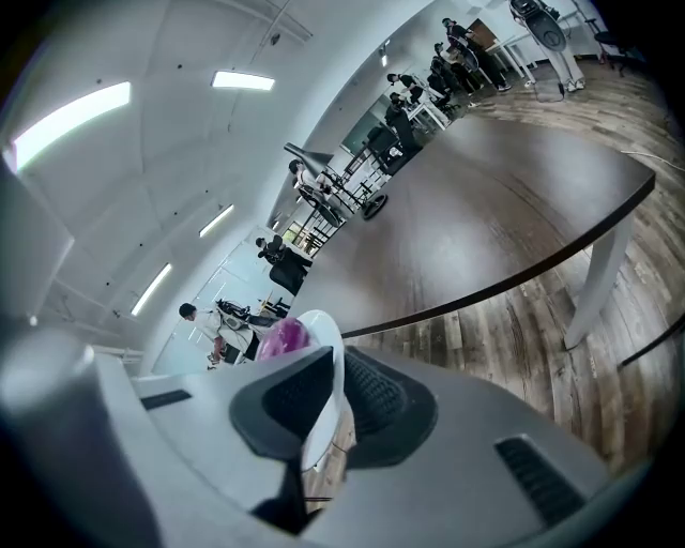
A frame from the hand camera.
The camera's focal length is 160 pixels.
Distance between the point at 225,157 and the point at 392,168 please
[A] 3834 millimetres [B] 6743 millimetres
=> [A] 3834 millimetres
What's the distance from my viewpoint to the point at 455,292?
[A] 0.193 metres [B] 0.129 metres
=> [A] 0.193 metres
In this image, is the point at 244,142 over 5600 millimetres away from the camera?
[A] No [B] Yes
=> [A] No
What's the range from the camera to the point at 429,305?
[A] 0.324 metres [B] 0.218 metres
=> [B] 0.218 metres
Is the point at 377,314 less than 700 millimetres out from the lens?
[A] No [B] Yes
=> [B] Yes
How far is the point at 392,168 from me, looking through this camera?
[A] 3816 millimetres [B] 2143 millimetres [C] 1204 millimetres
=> [B] 2143 millimetres
